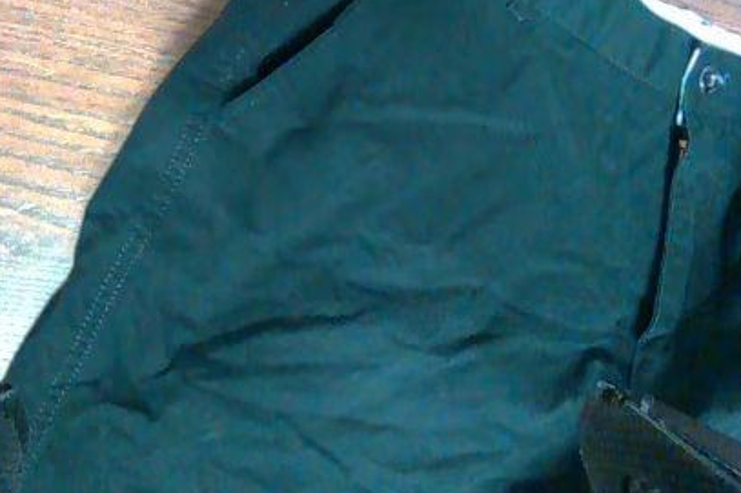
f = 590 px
Input: Is the dark fabric @ x=405, y=242 sitting left or right of the fingertips?
Output: Right
Input: Depth to the dark fabric @ x=405, y=242, please.
Output: 31.9 centimeters
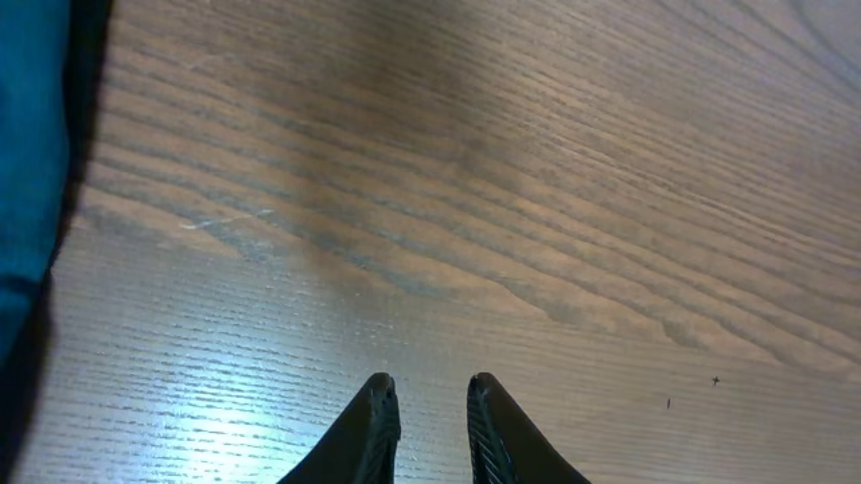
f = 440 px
Input: Is the dark fabric @ x=41, y=31 sitting left or right of the fingertips?
Output: Left
Input: Depth to the dark fabric @ x=41, y=31, please.
Output: 15.3 centimeters
